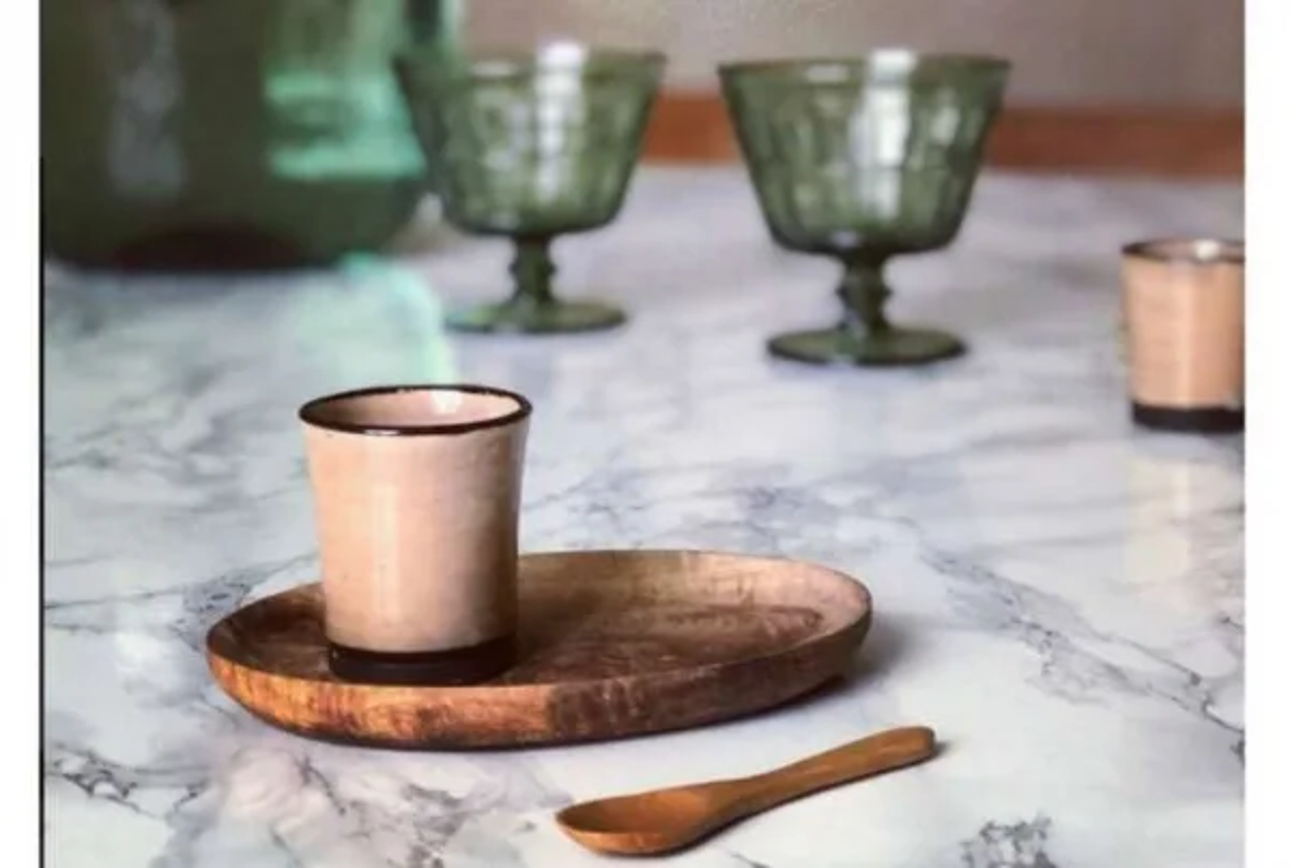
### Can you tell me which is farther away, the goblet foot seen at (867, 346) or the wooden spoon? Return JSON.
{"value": "goblet foot"}

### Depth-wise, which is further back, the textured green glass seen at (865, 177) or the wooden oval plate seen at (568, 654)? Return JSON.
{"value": "textured green glass"}

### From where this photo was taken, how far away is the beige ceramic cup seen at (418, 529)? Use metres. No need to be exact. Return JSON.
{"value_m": 0.87}

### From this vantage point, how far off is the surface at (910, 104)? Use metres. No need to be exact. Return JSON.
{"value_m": 1.40}

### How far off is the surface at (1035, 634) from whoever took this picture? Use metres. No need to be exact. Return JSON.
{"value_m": 0.96}

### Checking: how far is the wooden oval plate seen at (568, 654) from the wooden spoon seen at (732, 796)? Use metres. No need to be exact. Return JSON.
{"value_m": 0.10}

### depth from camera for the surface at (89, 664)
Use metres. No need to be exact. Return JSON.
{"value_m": 0.94}

